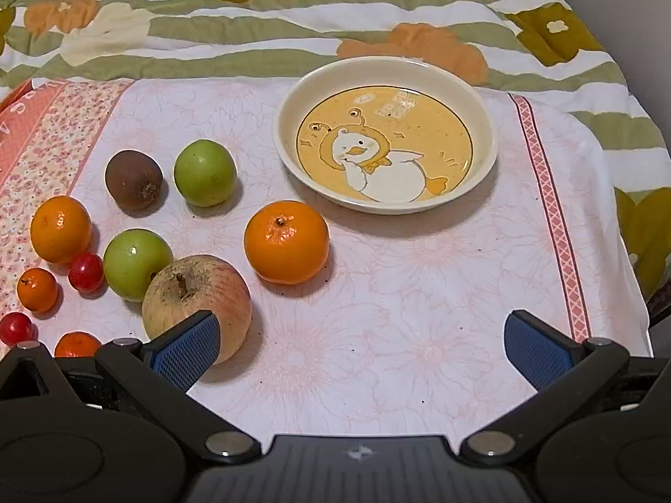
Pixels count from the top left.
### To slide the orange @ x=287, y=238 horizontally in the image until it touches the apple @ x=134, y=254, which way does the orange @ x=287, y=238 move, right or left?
Left

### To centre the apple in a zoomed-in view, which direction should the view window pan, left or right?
Left

